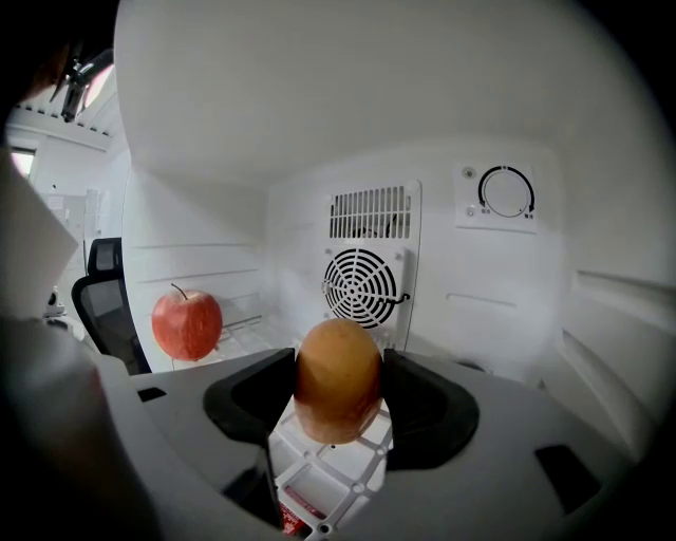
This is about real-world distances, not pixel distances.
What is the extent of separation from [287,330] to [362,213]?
0.651 feet

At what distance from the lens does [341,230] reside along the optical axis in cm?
15.7

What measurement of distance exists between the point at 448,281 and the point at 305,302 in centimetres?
15.8

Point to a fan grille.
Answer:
(363, 287)

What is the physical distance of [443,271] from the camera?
0.10m

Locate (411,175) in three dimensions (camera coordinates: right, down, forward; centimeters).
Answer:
(5.8, -7.7, 11.2)

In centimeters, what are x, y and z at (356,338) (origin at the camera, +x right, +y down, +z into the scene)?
(1.0, 4.1, 9.2)

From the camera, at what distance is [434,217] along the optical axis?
0.11m

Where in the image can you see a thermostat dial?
(505,194)

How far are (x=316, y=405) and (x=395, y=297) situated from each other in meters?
0.09

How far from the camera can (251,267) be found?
0.769 feet

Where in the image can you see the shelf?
(330, 474)

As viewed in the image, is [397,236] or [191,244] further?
[191,244]

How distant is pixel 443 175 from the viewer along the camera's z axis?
0.320 ft

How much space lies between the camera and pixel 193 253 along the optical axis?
163mm

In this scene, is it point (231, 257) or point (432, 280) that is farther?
point (231, 257)

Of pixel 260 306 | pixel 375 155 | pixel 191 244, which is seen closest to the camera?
pixel 375 155

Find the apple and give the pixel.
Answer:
(188, 325)

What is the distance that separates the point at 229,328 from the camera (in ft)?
0.71

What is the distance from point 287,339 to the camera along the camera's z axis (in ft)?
0.75

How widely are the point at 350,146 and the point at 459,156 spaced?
0.310 feet
